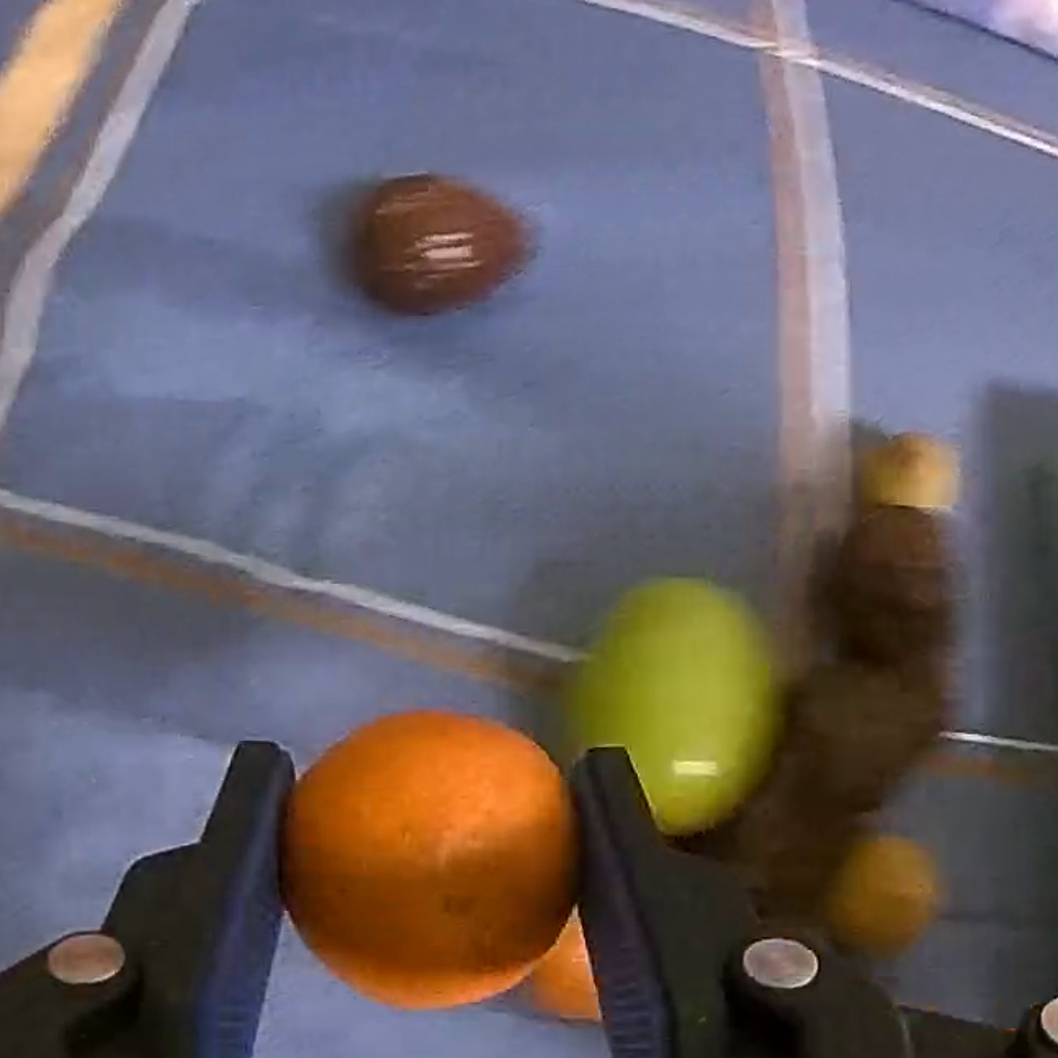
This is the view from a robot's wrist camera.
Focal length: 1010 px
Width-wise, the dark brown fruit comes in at 5 cm.
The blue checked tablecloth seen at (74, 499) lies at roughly 21 cm from the camera.
